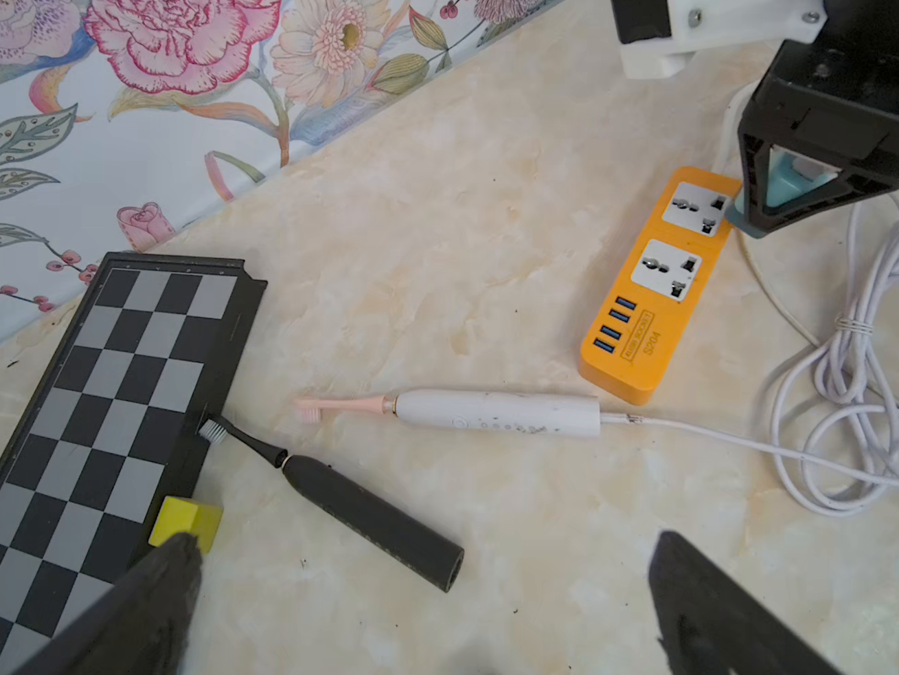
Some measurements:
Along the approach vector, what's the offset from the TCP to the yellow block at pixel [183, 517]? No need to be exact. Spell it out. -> Six inches.
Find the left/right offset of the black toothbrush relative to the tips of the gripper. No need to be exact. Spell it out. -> Left by two inches.
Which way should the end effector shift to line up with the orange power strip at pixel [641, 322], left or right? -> Right.
